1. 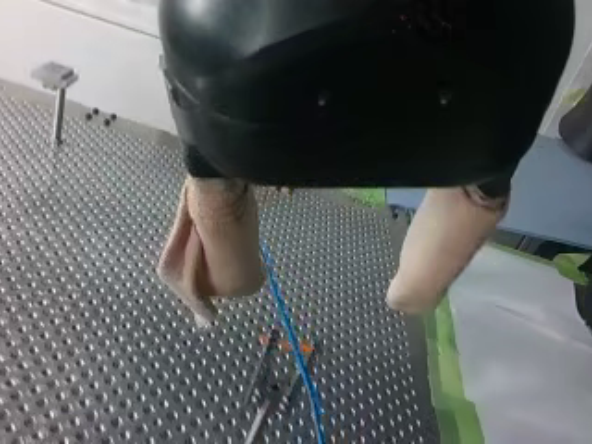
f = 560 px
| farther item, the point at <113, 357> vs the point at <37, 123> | the point at <37, 123> |
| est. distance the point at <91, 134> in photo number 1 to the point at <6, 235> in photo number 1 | 30.8 centimetres |
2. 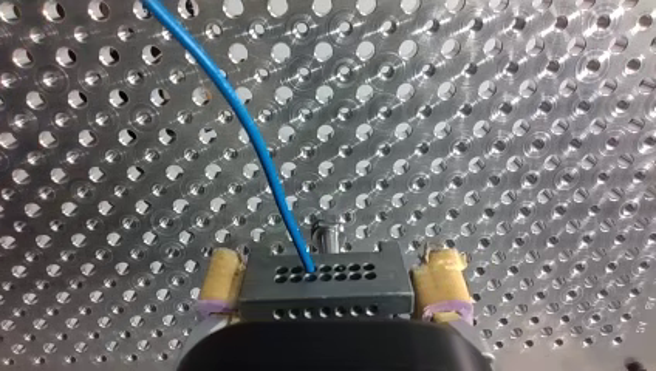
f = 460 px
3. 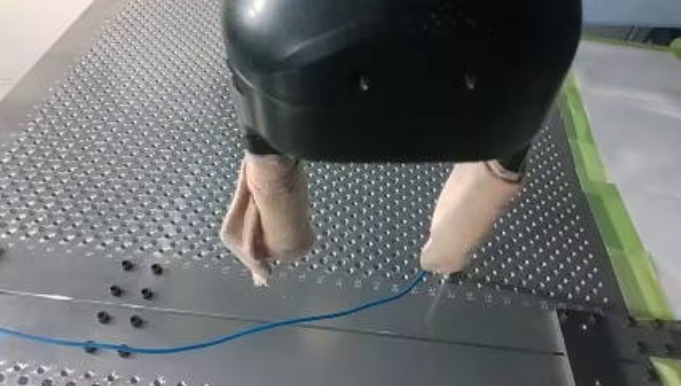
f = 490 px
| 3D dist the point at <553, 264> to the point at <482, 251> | 8.1 centimetres |
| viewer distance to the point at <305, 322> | 47.8 centimetres |
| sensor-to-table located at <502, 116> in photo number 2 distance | 23.6 centimetres |
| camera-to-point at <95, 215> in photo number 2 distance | 25.6 centimetres |
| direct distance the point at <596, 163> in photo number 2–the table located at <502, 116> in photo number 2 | 6.1 centimetres |
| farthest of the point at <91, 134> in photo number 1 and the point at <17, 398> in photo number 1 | the point at <91, 134> in photo number 1 |
